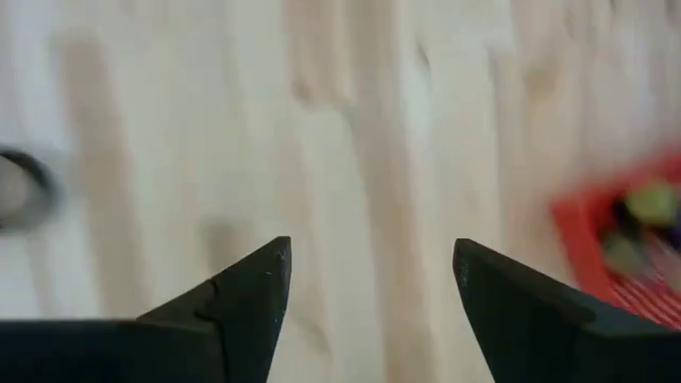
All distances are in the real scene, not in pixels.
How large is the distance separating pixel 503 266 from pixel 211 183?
23.0cm

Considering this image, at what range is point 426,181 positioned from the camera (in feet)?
0.899

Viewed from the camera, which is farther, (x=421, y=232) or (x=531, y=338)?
(x=421, y=232)

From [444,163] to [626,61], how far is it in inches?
6.52

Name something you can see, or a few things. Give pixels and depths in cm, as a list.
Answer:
- red basket (580,231): 27.1 cm

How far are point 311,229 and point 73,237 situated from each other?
0.596 ft

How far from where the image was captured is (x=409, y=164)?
0.272m

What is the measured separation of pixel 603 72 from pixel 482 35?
0.103m

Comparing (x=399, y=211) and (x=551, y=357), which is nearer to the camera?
(x=551, y=357)

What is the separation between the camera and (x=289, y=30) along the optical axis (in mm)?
256

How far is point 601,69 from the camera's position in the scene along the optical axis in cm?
27.2

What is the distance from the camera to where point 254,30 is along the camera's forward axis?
25.5 cm

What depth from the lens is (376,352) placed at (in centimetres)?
28.7

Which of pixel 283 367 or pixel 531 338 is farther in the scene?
pixel 283 367

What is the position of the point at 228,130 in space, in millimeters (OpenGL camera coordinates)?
(-85, 48, -261)

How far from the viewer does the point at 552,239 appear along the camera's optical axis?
28.5cm

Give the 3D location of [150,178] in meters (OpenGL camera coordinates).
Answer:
(-0.145, 0.012, -0.262)

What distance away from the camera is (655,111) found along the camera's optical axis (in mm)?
277
